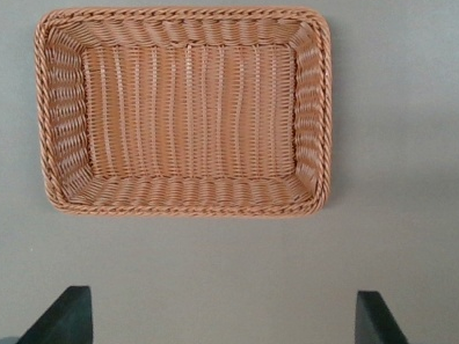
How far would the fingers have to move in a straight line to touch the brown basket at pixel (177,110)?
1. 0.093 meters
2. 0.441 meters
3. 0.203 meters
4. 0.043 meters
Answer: 2. 0.441 meters
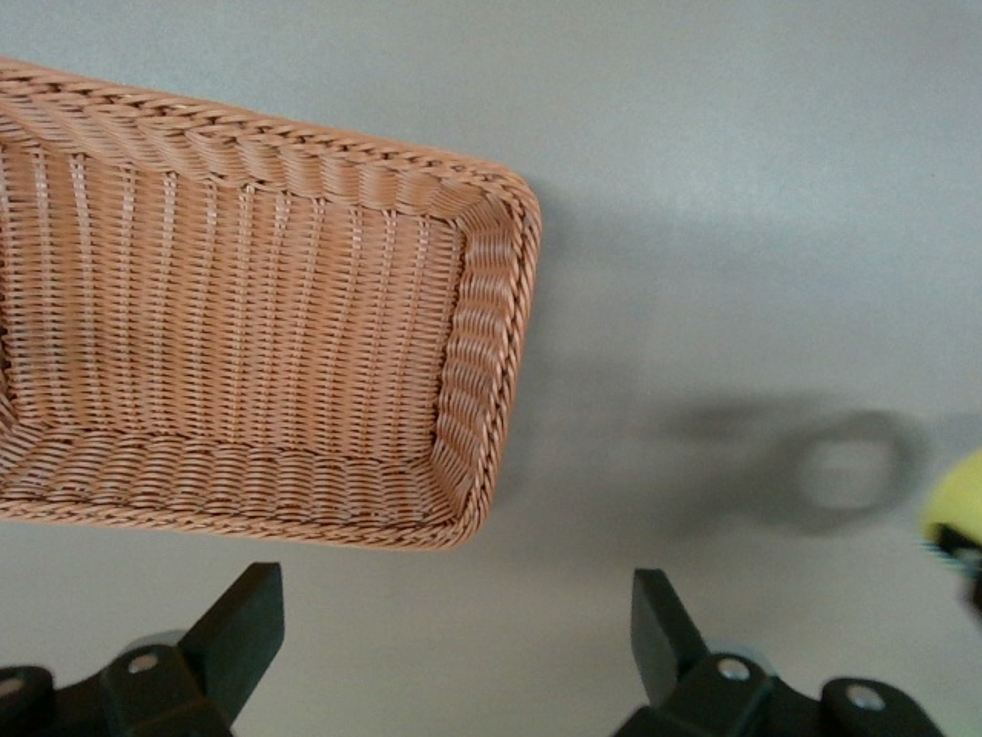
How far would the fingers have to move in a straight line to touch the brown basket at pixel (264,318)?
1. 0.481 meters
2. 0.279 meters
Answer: 2. 0.279 meters
